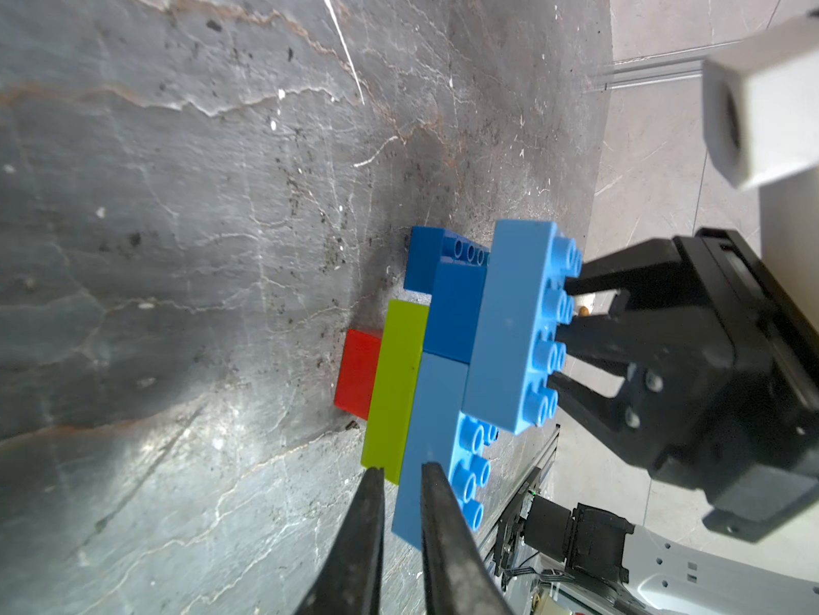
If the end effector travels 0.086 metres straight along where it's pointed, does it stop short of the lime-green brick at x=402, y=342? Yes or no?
no
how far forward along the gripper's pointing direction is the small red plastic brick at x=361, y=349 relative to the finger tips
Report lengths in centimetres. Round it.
Around 6 centimetres forward.
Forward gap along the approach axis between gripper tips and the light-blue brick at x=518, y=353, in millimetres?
Close to 26 millimetres.
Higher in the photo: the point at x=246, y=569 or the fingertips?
In the photo, the fingertips appear higher than the point at x=246, y=569.
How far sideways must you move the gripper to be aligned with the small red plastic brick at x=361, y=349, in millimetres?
17 millimetres left, more or less.
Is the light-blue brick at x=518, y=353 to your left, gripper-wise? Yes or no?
no
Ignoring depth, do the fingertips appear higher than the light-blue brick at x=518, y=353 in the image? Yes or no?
No.
